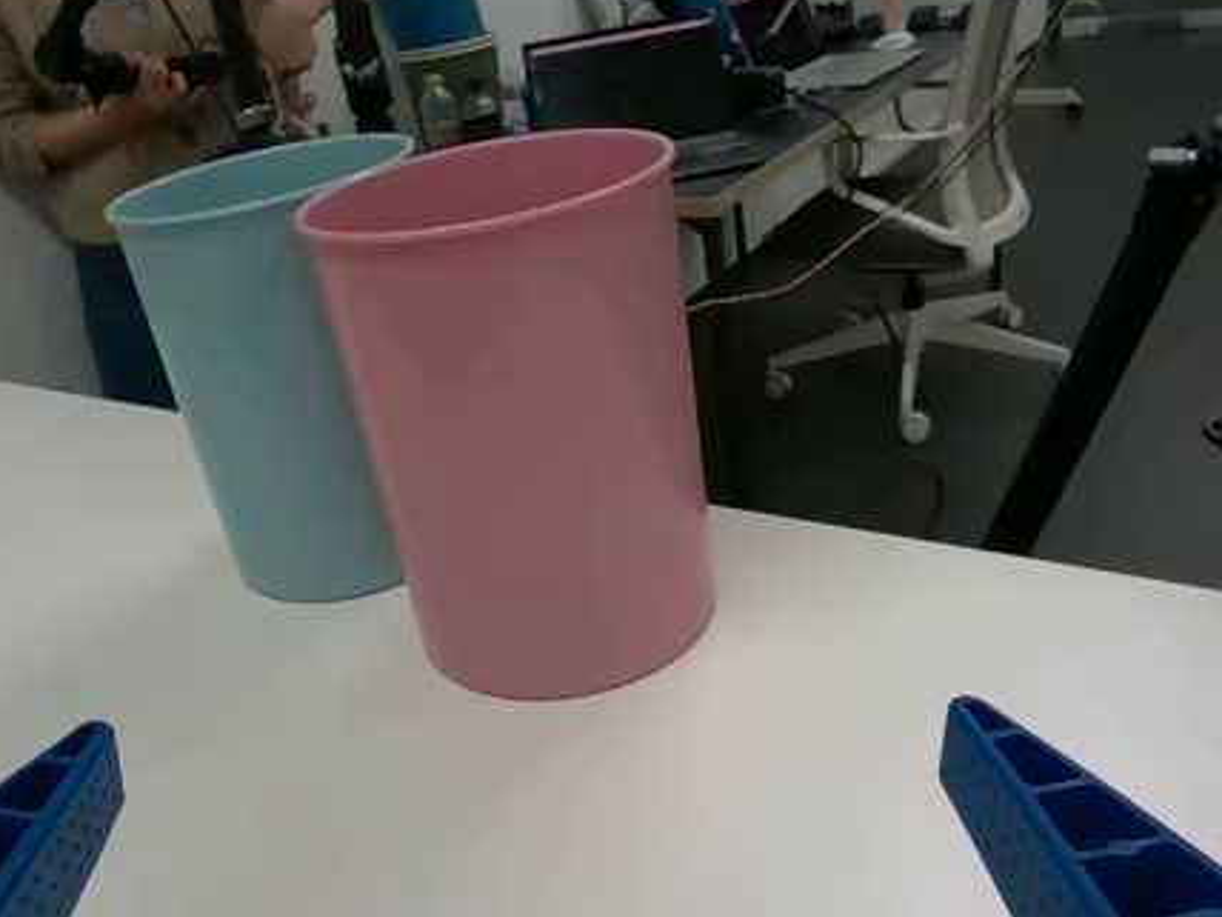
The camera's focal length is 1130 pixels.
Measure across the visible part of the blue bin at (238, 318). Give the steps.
Real size ~ 24.4 cm
Opposite edges: (261, 152), (261, 592)
Apparent size = 592 - 152 = 440 px
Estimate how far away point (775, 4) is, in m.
2.108
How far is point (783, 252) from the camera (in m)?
1.999
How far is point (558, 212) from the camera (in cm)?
40.4
